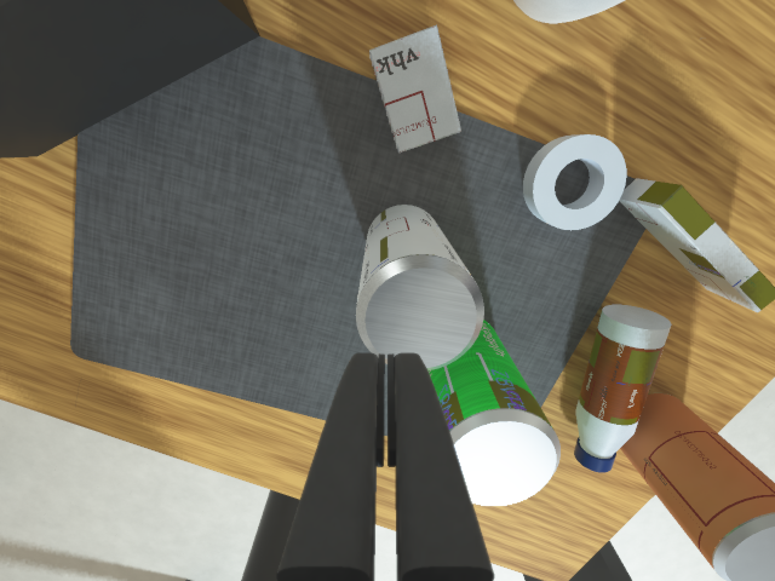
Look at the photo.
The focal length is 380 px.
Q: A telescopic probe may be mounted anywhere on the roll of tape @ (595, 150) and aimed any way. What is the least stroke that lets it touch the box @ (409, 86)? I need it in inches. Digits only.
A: 2.2
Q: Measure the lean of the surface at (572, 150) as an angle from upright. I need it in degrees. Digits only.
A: 90
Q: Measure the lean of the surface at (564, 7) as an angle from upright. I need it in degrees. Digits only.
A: 3
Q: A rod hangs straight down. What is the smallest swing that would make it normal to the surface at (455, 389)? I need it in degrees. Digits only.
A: 90
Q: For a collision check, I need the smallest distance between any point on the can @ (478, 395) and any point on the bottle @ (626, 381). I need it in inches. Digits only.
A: 2.7
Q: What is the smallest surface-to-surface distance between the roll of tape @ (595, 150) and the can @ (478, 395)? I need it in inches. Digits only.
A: 3.3
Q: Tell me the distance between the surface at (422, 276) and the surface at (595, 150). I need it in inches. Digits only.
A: 6.7
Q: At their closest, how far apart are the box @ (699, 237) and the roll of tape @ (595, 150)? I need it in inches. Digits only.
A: 0.3
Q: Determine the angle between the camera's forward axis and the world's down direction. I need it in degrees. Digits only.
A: 21
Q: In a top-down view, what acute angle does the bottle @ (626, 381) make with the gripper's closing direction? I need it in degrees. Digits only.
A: 88
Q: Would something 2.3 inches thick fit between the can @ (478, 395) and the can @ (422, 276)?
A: no
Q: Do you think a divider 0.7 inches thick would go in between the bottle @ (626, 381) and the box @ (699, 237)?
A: yes
